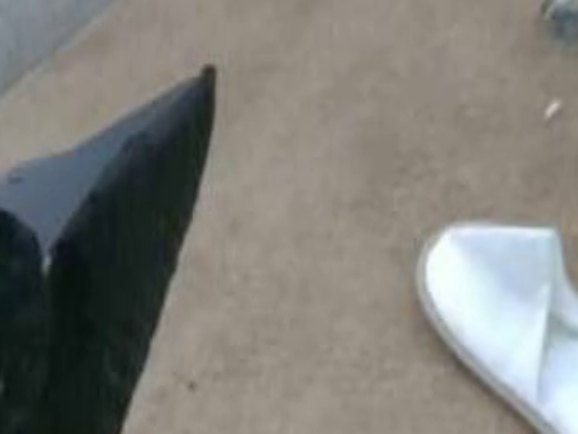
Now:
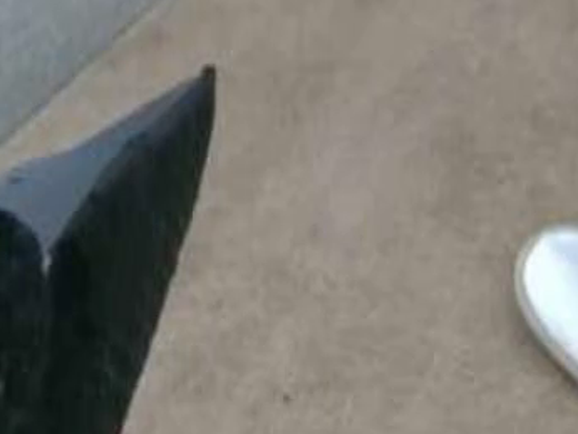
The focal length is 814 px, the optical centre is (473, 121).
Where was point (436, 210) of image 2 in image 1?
[353, 206]
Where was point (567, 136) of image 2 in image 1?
[485, 135]
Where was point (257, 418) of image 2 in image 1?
[162, 404]
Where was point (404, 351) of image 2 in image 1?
[308, 340]
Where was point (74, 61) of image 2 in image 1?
[22, 63]
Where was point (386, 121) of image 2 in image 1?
[314, 121]
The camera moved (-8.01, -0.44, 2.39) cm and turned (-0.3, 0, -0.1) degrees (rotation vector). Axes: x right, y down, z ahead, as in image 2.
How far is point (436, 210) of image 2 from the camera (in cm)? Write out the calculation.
In image 1: (353, 206)
Lens distortion: small, but non-square pixels can throw off triangulation
Depth by eye ≈ 74.5 cm
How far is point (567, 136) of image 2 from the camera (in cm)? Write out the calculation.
In image 1: (485, 135)
Lens distortion: small
Without the rotation = (485, 135) rotated by (0.3, 0, 0.1) degrees = (485, 131)
Shift in x = 485 − 567 = -82 px
Pixels from centre = 485 − 473 = 12 px
Depth = (focal length × move right − pixels from centre × move ahead) / shift = (814 × (-8.01) − 12 × 2.39) / (-82) = (-6520.14 − 28.68) / (-82) = -6548.82 / (-82) = 79.9 cm
